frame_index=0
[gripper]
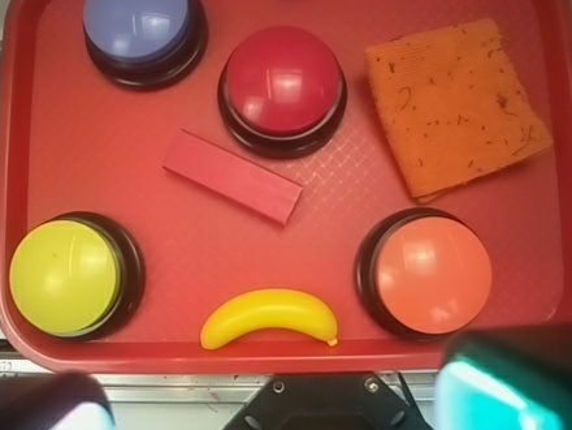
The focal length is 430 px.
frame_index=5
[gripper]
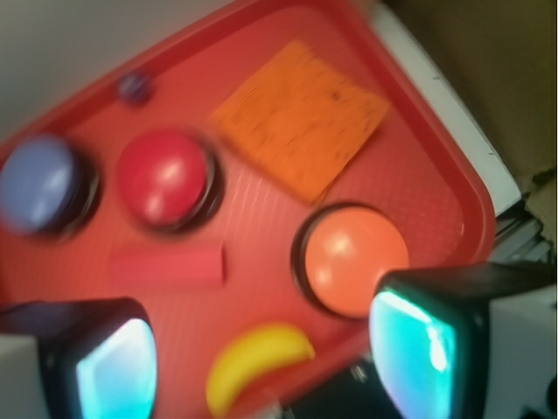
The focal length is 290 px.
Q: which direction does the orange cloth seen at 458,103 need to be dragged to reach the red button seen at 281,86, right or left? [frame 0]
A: Left
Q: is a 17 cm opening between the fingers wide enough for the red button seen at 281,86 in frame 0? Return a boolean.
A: True
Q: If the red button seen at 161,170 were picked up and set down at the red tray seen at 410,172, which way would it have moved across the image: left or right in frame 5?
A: Right
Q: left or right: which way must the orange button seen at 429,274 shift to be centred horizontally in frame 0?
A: Left
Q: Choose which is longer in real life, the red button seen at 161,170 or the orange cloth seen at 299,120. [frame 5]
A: The orange cloth
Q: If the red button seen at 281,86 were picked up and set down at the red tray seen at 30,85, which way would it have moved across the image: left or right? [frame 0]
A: Left
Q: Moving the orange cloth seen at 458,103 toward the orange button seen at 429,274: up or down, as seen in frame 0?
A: Down
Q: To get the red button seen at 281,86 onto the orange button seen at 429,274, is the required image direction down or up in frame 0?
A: Down
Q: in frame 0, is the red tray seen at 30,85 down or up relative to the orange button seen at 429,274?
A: Up
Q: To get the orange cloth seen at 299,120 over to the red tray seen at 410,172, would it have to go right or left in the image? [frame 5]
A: Right
